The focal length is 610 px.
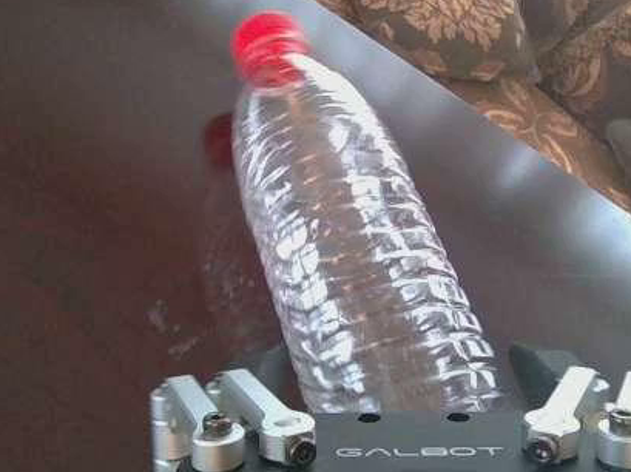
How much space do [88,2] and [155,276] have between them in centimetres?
15.7

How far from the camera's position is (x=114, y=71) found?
279 mm

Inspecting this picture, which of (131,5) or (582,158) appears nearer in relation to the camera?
(131,5)

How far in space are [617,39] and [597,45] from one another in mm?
39

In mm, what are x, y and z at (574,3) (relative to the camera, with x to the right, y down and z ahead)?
(533, -479, 1194)

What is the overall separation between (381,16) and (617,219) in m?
0.825

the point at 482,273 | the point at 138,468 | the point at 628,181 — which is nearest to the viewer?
the point at 138,468

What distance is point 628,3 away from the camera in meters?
1.161

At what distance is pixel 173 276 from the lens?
0.759 feet

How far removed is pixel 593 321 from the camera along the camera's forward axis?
0.971 ft

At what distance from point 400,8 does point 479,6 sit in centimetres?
14.9

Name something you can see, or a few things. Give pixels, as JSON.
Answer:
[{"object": "clear ribbed plastic bottle", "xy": [334, 244]}]

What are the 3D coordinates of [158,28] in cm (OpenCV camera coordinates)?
(-7.8, -10.4, 30.8)

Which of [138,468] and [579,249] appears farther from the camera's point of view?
[579,249]

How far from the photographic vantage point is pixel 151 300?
0.222 meters

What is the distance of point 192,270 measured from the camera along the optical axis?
23.6 cm

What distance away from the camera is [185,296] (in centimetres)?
22.9

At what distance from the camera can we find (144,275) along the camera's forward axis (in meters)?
0.227
